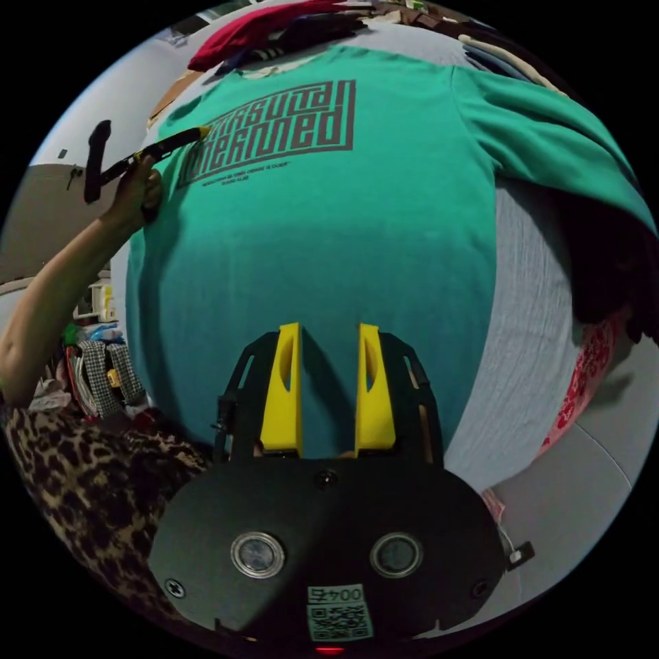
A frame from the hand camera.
Query: Tell me the distance between the camera and point (318,248). Give it in millimetres. Use a full sentence.
Result: The z-distance from the camera to point (318,248) is 177mm.
Query: distance from camera to point (174,412), in millimetres? Use a full sentence.
Result: Looking through the camera, point (174,412) is about 270mm away.
Query: What's the distance from my viewpoint to point (266,195), in millimetres? Use a full sentence.
Result: The distance between the lens and point (266,195) is 176mm.
Query: I'd like the distance from the camera to point (191,190). Give it in millimetres. Use a full sentence.
Result: Point (191,190) has a depth from the camera of 193mm.
Query: Taking depth into account, what's the distance between point (318,248) and point (329,344), in millimetres? Use a full sentence.
Result: Point (318,248) and point (329,344) are 97mm apart.
